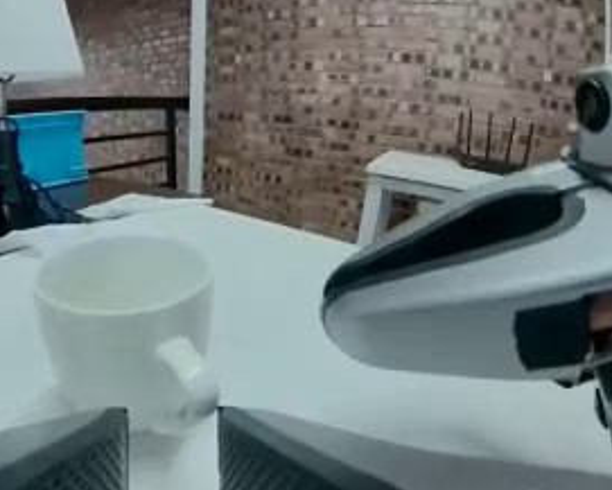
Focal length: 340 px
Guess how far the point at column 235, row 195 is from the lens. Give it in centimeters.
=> 225.8 centimeters
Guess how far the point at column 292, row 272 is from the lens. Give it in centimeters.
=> 33.0 centimeters
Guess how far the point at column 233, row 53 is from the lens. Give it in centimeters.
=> 194.3 centimeters
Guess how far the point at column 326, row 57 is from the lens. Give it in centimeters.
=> 178.7 centimeters
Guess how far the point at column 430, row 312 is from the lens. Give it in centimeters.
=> 9.4 centimeters
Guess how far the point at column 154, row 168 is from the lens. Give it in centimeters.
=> 230.7 centimeters
